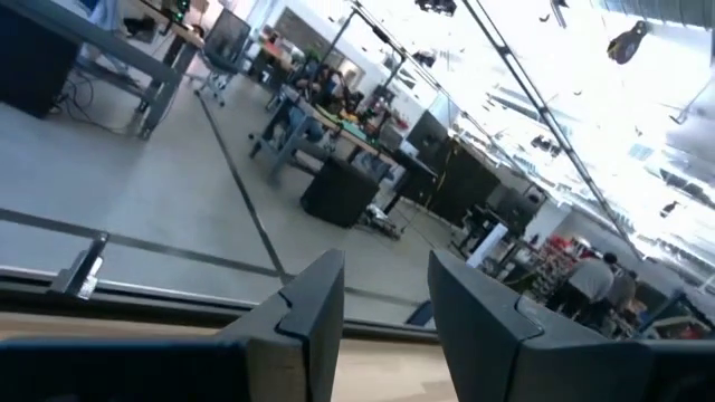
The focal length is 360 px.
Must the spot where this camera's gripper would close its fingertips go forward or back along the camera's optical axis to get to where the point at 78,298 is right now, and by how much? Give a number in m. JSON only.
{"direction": "forward", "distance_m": 0.145}

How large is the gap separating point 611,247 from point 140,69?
469.0 centimetres

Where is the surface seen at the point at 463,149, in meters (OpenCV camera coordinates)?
(1.153, -0.626, 4.062)

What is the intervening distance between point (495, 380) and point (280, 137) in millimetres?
3636

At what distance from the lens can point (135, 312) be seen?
290 millimetres

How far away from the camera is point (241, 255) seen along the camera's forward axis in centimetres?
198.9

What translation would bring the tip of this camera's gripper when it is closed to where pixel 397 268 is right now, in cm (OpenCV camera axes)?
(31.0, 53.8, 305.6)

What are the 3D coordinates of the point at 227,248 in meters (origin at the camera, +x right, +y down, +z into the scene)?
(-0.724, 0.238, 1.965)

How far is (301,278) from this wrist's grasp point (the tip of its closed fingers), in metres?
0.036

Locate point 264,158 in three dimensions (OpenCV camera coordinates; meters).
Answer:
(-0.967, -0.470, 3.634)

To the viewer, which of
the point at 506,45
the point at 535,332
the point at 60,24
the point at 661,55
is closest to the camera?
the point at 535,332

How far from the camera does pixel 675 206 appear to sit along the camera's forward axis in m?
3.691

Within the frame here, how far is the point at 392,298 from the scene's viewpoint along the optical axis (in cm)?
258.4

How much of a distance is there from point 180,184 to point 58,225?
86.2 centimetres

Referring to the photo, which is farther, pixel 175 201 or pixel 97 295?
pixel 175 201

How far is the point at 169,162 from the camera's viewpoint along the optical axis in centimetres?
238.5

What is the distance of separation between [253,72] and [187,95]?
0.747 metres

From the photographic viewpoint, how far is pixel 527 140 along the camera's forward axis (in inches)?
168.95

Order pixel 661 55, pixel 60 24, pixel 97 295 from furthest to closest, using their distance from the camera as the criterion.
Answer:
pixel 661 55 > pixel 60 24 > pixel 97 295

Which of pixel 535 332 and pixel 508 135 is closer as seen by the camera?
pixel 535 332

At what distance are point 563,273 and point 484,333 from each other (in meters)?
4.256

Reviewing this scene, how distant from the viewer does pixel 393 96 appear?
3.953m

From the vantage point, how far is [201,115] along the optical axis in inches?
141.48

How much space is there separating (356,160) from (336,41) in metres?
1.323

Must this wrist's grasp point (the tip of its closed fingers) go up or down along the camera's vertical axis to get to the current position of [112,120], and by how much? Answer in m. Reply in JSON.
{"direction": "up", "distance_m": 0.583}

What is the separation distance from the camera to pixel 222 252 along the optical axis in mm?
1896
